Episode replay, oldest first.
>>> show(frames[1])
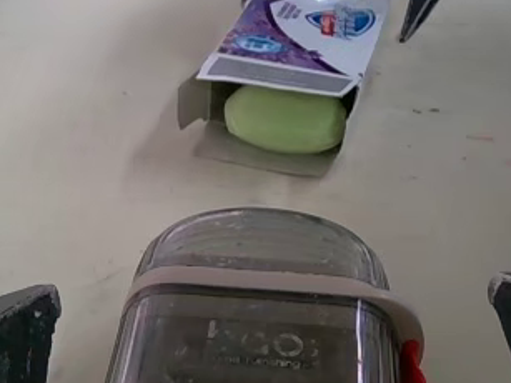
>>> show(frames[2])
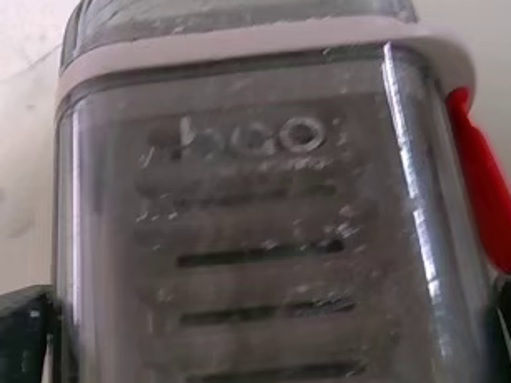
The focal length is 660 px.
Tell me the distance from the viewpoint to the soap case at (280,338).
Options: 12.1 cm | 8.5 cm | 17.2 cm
8.5 cm
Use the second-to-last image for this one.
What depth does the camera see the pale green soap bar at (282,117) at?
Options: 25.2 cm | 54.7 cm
25.2 cm
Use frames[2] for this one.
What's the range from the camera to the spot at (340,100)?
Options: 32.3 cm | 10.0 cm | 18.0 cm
10.0 cm
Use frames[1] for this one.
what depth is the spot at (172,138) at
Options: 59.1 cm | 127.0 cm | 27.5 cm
27.5 cm
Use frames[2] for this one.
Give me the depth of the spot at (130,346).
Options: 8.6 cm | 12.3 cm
8.6 cm
